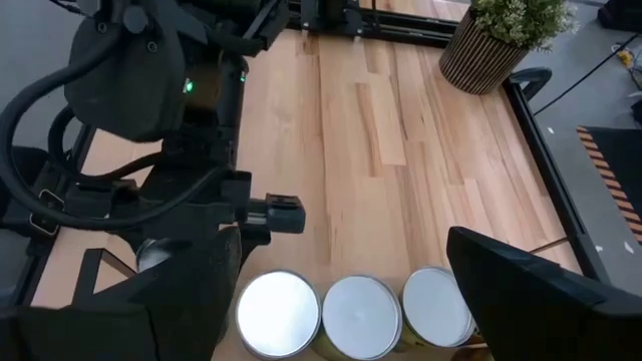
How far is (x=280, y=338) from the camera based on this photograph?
9.75 inches

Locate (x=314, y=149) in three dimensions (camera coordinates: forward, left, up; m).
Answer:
(0.510, 0.007, 0.051)

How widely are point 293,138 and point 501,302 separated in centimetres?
45.3

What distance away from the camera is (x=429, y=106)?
0.60 m

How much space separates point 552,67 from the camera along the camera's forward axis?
225.0cm

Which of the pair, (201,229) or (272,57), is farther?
(272,57)

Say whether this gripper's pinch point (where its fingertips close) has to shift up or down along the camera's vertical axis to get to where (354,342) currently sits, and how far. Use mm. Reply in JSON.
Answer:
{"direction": "down", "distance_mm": 108}

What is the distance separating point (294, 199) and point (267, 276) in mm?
68

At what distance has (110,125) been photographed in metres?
0.17

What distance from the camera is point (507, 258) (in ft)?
0.26

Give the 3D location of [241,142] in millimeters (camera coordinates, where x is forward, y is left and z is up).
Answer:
(494, 118, 60)

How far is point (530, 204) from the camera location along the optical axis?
1.744 ft

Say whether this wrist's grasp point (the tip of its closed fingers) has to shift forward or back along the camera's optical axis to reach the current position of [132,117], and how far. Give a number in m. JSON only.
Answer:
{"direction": "forward", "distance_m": 0.061}

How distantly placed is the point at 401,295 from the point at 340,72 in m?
0.45

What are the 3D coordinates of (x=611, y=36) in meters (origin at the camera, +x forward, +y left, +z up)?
(2.611, -2.379, 1.184)

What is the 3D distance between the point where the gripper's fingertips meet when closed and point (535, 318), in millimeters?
55

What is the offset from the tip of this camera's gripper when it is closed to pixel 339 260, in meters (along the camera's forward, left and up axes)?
(0.321, -0.017, -0.085)

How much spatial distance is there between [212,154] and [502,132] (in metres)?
0.56

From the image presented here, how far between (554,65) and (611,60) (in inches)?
23.21

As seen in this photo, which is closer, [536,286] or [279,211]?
[536,286]

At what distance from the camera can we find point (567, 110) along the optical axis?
80.45 inches

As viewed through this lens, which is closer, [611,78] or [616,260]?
[616,260]

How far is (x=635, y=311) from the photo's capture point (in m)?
0.06

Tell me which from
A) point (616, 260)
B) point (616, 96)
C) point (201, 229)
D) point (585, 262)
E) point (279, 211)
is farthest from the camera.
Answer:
point (616, 96)

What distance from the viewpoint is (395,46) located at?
67.6 cm

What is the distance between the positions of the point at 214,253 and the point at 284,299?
195 mm

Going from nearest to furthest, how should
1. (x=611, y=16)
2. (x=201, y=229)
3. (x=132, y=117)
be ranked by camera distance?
(x=132, y=117)
(x=201, y=229)
(x=611, y=16)
